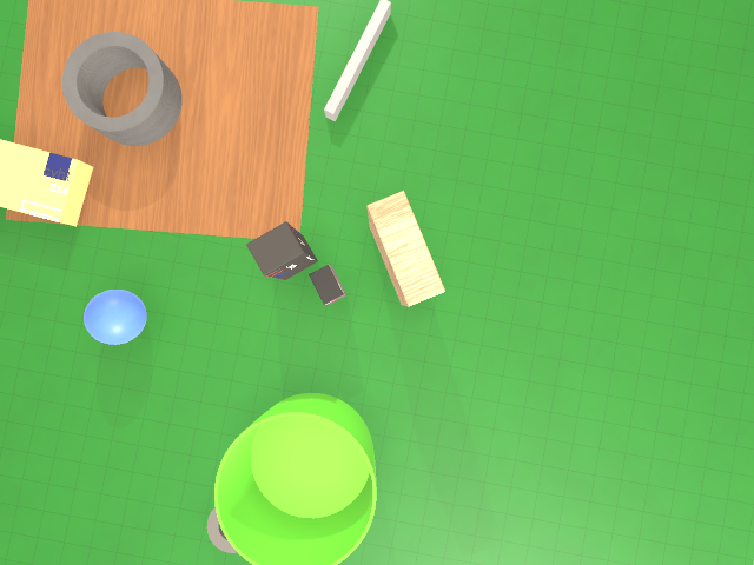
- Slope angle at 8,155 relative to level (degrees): 0
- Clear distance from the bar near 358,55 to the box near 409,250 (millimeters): 126
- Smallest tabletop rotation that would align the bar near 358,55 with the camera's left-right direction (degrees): 63
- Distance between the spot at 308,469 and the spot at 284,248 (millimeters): 254
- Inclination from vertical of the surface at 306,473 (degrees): 90
